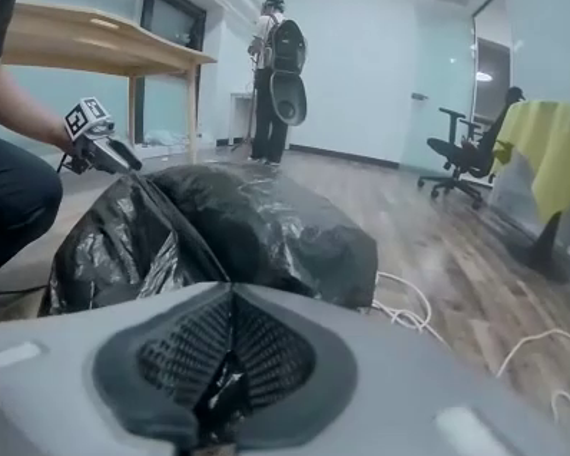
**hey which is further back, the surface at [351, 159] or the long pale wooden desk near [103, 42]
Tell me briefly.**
It would be the surface at [351, 159].

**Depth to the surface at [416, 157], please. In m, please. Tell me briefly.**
The camera is 2.84 metres from the surface at [416, 157].

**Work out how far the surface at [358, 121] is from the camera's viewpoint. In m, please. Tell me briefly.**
Its depth is about 2.84 metres.

